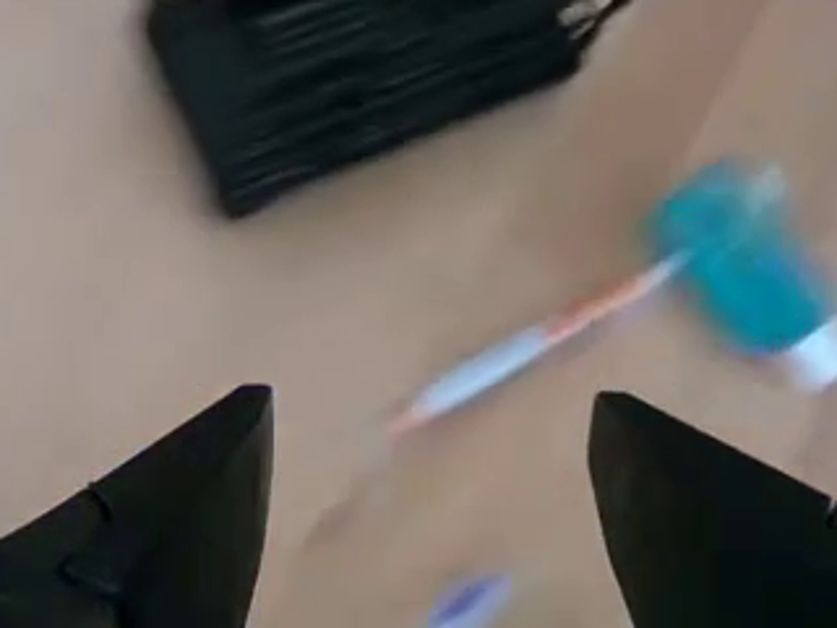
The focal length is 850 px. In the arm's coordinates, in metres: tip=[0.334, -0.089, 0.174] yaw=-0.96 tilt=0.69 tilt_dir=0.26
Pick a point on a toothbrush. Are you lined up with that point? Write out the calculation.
Toothbrush: at (468, 608)
Where the gripper would land if it went straight down: (236, 489)
Offset right in the image ≈ 0.080 m
Offset up in the image ≈ -0.040 m
Image right, in the arm's axes = (cos(yaw), sin(yaw)) = (cos(-0.96), sin(-0.96)) = (0.574, -0.819)
Image up, in the arm's axes = (-sin(yaw), cos(yaw)) = (0.819, 0.574)
Move = offset right · image right + offset up · image up = 0.080 · (0.574, -0.819) + (-0.040) · (0.819, 0.574) = (0.013, -0.088) m
Target = tip + move = (0.334, -0.089) + (0.013, -0.088) = (0.347, -0.177) m
Length of the move = √(0.013² + (-0.088)²) = 0.089 m
Lined up (within 0.02 m)? 0.089 ≥ 0.02, so no
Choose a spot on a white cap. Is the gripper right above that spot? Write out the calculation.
White cap: at (827, 350)
Where the gripper would land if it went straight down: (236, 489)
Offset right in the image ≈ 0.217 m
Offset up in the image ≈ 0.051 m
Image right, in the arm's axes = (cos(yaw), sin(yaw)) = (cos(-0.96), sin(-0.96)) = (0.574, -0.819)
Image up, in the arm's axes = (-sin(yaw), cos(yaw)) = (0.819, 0.574)
Move = offset right · image right + offset up · image up = 0.217 · (0.574, -0.819) + 0.051 · (0.819, 0.574) = (0.166, -0.148) m
Target = tip + move = (0.334, -0.089) + (0.166, -0.148) = (0.500, -0.237) m
Length of the move = √(0.166² + (-0.148)²) = 0.222 m
Lined up (within 0.02 m)? 0.222 ≥ 0.02, so no
